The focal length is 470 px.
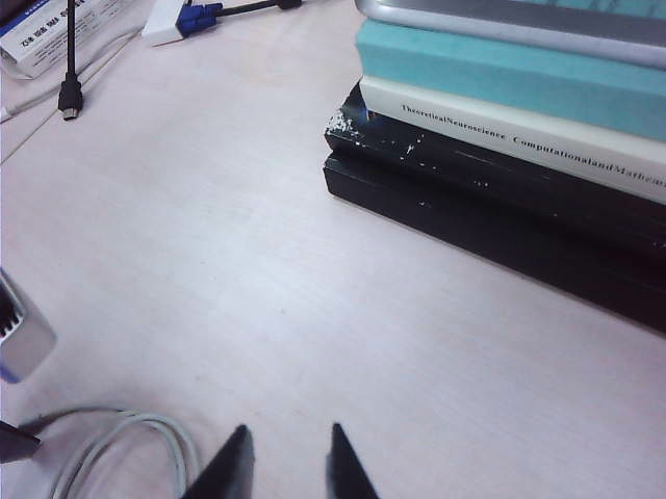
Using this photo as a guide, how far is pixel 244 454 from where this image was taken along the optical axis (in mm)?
86

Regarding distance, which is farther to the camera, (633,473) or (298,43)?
(298,43)

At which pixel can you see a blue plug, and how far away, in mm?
[196,19], 455 mm

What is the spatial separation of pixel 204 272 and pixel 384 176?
0.13 metres

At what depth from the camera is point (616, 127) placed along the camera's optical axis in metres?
0.20

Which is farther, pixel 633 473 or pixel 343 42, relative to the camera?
pixel 343 42

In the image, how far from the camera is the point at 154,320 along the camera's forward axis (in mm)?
303

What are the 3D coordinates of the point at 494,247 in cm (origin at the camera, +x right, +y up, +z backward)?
(8.3, 0.0, -25.1)

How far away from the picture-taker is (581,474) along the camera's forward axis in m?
0.20

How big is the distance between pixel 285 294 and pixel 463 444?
5.07 inches

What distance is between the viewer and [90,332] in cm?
31.2

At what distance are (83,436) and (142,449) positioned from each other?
0.135 feet

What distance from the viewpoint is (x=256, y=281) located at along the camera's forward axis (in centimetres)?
29.8

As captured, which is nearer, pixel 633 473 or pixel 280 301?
pixel 633 473

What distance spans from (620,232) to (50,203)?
0.41 metres

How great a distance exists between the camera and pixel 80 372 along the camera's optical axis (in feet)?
0.97

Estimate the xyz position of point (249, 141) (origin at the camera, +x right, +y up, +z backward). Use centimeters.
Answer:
(-7.0, 8.2, -36.7)

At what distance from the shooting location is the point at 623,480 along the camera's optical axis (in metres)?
0.20
